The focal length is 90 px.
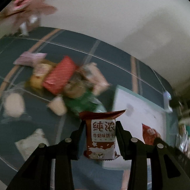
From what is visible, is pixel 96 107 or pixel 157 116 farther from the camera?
pixel 157 116

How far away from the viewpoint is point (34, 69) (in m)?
0.186

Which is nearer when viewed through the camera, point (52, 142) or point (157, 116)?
point (52, 142)

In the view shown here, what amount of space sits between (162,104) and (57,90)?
1.531 feet

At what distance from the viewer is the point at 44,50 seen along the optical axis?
0.271m

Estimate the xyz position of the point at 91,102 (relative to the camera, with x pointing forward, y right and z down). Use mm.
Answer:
(217, -8, 18)

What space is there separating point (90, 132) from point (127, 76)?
0.989 feet

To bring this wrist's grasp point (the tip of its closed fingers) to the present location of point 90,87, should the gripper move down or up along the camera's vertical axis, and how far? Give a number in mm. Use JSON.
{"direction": "up", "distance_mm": 62}

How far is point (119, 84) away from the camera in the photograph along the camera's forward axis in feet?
1.013

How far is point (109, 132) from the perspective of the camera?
10.6cm

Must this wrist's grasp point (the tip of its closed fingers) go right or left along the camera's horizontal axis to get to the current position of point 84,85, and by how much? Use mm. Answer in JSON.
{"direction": "left", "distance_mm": 32}

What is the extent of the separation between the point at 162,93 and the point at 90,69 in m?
0.435

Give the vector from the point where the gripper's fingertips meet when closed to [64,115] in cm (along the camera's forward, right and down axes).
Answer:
(8.0, -8.2, 0.7)

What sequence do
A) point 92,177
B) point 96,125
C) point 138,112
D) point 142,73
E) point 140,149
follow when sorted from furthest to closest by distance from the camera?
point 142,73
point 138,112
point 92,177
point 96,125
point 140,149

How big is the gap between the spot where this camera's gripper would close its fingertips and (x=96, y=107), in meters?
0.071

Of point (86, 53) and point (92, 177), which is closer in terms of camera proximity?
point (92, 177)

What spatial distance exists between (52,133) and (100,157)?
0.132 metres

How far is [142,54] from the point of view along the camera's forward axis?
0.423 meters

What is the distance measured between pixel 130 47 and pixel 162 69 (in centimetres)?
26.7

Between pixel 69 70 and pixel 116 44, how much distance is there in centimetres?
32.2

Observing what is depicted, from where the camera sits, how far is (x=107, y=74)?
1.020ft

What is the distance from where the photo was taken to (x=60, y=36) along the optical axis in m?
0.334

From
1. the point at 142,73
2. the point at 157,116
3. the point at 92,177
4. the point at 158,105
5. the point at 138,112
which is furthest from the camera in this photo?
the point at 142,73

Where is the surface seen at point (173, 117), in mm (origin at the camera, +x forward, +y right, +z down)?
(370, 471, 125)

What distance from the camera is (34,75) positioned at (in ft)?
0.596

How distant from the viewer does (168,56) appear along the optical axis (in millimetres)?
357

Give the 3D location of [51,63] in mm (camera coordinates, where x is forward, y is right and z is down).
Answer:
(219, -122, -89)
